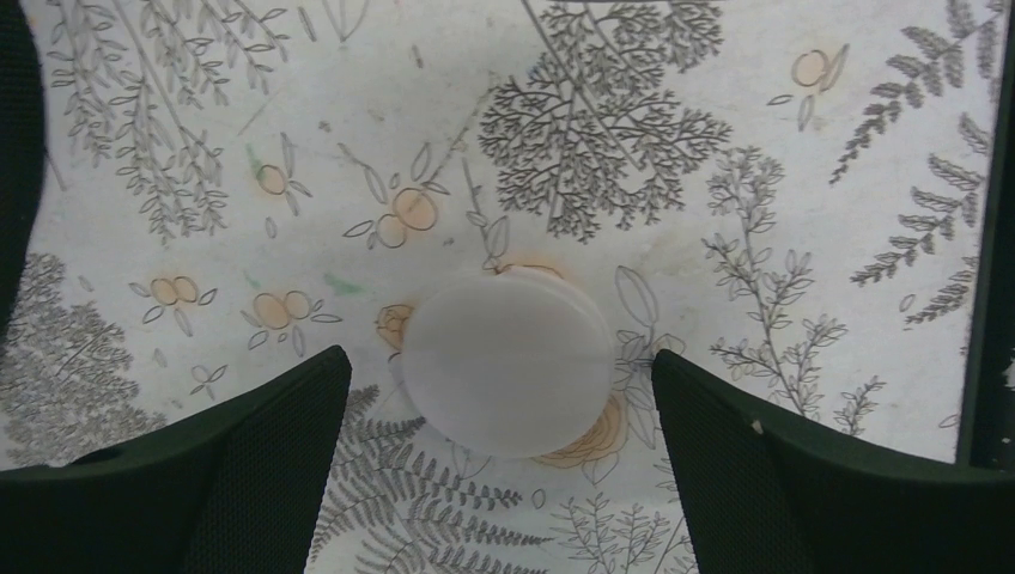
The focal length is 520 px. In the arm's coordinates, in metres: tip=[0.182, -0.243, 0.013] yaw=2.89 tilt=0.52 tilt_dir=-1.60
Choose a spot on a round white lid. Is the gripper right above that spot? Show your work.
Round white lid: pixel (509, 346)
Spot straight below the gripper: (506, 345)
Error right in the image ≈ 0.001 m
Error up in the image ≈ 0.000 m
Image right, in the arm's axes = (cos(yaw), sin(yaw)) = (cos(2.89), sin(2.89)) = (-0.969, 0.249)
Image up, in the arm's axes = (-sin(yaw), cos(yaw)) = (-0.249, -0.969)
Move = error right × image right + error up × image up = 0.001 × (-0.969, 0.249) + 0.000 × (-0.249, -0.969) = (-0.001, 0.000) m
Goal = tip + move = (0.182, -0.243) + (-0.001, 0.000) = (0.181, -0.243) m
Distance to move = √((-0.001)² + 0.000²) = 0.001 m
Lined up (within 0.02 m)? 0.001 < 0.02, so yes
